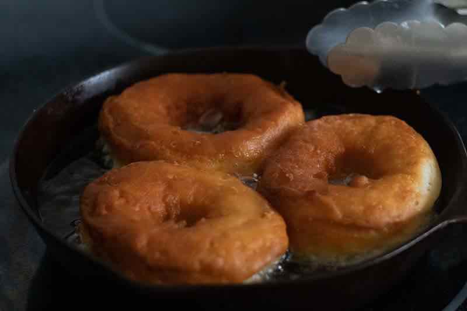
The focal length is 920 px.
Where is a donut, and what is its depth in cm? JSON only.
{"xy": [180, 224], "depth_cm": 39.6}
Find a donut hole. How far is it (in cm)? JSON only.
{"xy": [214, 121], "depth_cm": 49.7}
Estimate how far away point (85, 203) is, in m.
0.408
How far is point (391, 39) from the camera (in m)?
0.454
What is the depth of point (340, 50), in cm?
46.8
